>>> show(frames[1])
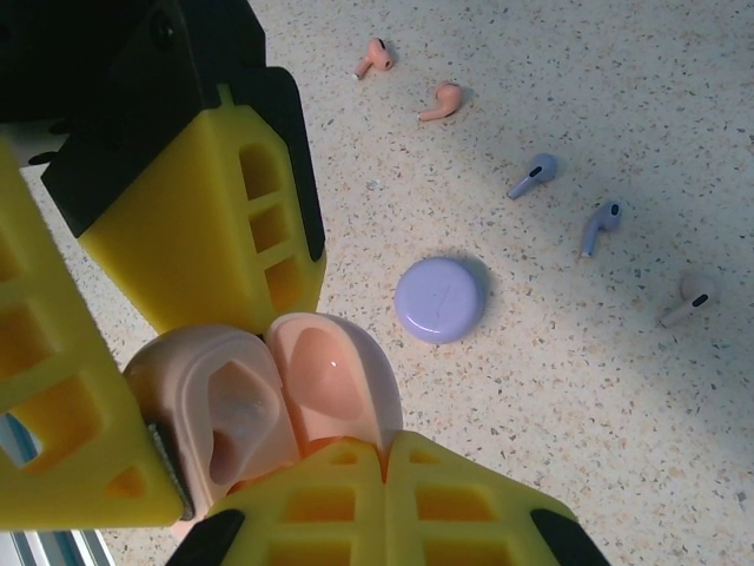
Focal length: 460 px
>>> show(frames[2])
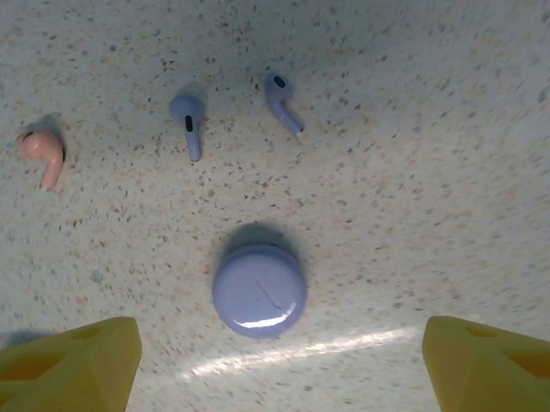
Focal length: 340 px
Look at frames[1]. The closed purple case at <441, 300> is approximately 0.048 meters in width.
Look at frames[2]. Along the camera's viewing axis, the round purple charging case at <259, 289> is 0.166 meters out.
